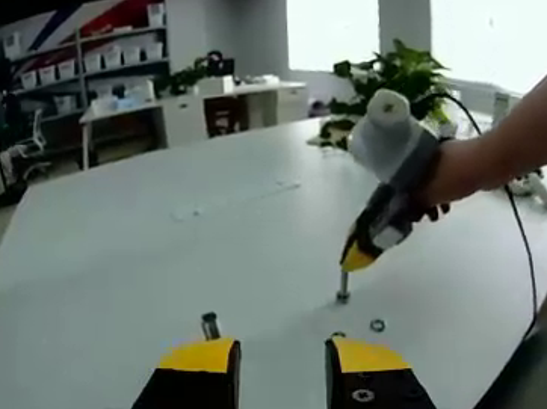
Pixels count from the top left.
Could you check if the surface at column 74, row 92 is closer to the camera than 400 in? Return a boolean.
true
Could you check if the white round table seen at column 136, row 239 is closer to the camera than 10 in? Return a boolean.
false
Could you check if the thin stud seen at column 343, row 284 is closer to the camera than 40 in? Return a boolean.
true
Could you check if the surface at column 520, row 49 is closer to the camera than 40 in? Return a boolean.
false
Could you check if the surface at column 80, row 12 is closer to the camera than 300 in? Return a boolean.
true
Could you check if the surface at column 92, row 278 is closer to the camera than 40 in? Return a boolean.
true
